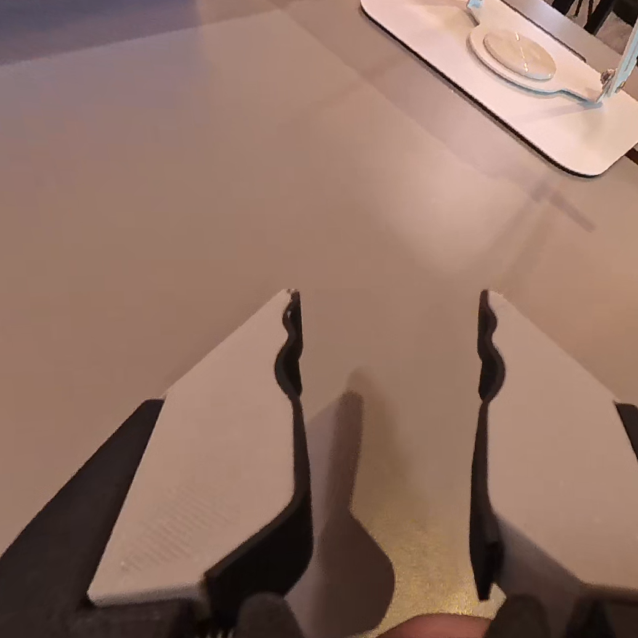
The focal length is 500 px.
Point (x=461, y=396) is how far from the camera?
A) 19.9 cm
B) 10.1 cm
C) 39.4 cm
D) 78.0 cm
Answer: A)
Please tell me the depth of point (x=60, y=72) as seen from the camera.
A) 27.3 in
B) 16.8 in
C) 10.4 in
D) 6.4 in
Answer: C)
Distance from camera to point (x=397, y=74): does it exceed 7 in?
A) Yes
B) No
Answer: A)
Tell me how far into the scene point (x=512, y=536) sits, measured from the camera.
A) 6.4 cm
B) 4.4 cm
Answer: A)
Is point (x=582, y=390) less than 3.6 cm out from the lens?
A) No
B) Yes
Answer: A)
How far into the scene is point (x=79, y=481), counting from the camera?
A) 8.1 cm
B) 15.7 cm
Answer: A)
